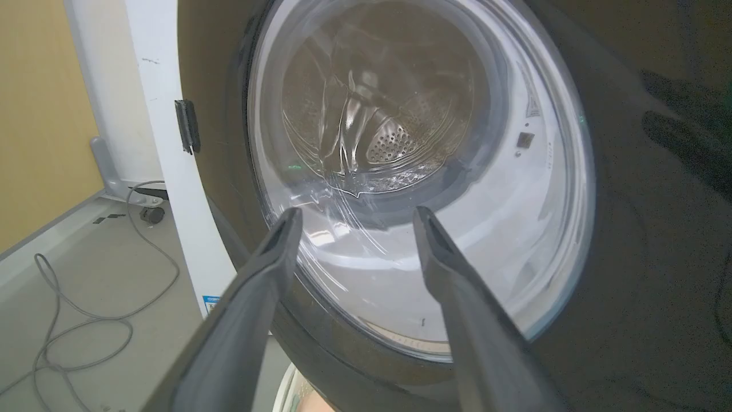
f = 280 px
Q: Give me the depth of point (197,232). Use a full sentence.
A: In camera coordinates, point (197,232) has a depth of 17.3 inches.
Q: Point (102,246) and point (56,304): which one is nearer to the camera? Use a full sentence.
A: Checking point (102,246) against point (56,304), the one with less depth is point (56,304).
Q: What's the distance from my viewpoint to point (107,222)? Use a full sentence.
A: Point (107,222) has a depth from the camera of 35.0 inches.
Q: How far into the scene is point (86,88), counting from the camera? Use a full sentence.
A: The photo places point (86,88) at a depth of 31.1 inches.
Q: If I'm looking through this camera, how far away is point (134,126)? Use a full sentence.
A: From the lens, point (134,126) is about 34.1 inches away.
Q: Tell me how far it is between point (197,232) and point (56,304). Use a full sentence.
A: The direct distance between point (197,232) and point (56,304) works out to 20.9 inches.
Q: camera to point (108,198) distance pls
Use a full sentence.
A: Point (108,198) sits 35.7 inches from the camera.
